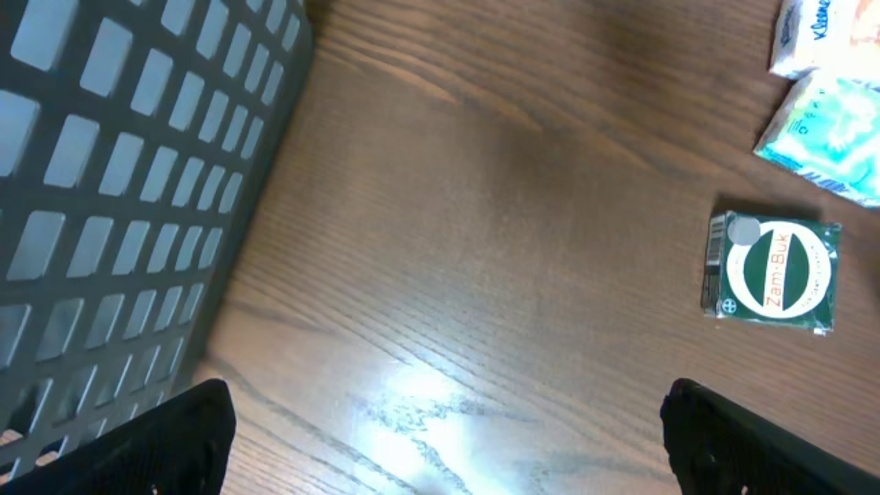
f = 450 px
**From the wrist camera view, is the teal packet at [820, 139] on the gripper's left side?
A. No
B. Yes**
A

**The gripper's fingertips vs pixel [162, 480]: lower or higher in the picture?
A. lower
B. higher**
B

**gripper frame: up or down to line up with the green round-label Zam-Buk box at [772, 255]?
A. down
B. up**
A

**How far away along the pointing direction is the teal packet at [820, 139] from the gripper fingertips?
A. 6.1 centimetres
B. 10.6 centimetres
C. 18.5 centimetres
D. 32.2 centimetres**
C

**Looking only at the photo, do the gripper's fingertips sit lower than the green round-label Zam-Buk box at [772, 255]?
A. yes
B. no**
A

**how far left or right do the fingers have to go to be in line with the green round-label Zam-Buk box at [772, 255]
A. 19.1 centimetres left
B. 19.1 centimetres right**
B

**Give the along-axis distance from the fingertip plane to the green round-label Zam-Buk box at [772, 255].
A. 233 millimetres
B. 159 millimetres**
B

